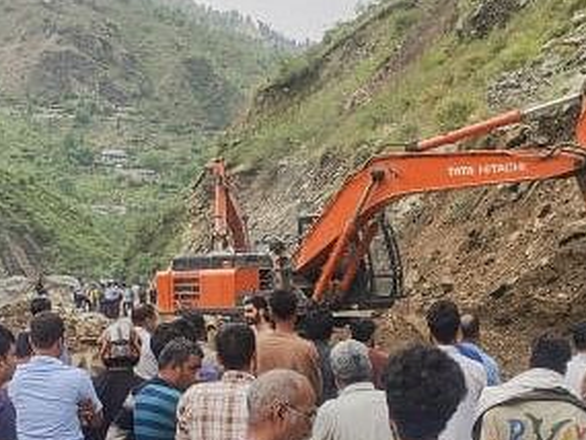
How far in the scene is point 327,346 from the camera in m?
8.41

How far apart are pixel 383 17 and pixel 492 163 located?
29652mm

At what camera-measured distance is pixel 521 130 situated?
2134 cm

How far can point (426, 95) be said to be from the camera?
30.1 metres

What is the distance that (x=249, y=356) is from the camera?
5.68 m

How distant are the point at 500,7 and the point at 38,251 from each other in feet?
164

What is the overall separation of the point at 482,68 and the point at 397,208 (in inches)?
183

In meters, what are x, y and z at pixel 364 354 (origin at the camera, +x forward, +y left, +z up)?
(6.21, -0.37, -0.69)

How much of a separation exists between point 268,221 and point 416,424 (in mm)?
30808

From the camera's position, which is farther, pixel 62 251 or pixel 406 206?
pixel 62 251

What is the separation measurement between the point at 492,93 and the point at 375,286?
9.00 metres

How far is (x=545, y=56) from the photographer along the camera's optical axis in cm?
2529

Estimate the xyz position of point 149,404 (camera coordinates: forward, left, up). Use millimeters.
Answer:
(6077, 732, -935)

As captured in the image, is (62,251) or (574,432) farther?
(62,251)

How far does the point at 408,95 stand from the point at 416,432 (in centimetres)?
2810

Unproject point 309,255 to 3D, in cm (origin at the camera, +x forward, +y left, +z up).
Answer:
(1755, -24, -52)

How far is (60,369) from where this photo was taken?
22.0 feet

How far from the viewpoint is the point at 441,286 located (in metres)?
20.6

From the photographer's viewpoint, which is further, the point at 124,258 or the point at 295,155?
the point at 124,258

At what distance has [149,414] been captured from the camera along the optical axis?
6.06 metres

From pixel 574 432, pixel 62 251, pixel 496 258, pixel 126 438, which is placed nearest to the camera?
pixel 574 432

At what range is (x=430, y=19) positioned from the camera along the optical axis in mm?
37623

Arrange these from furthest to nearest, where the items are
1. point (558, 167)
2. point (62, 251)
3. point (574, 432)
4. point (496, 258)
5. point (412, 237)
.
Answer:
point (62, 251), point (412, 237), point (496, 258), point (558, 167), point (574, 432)
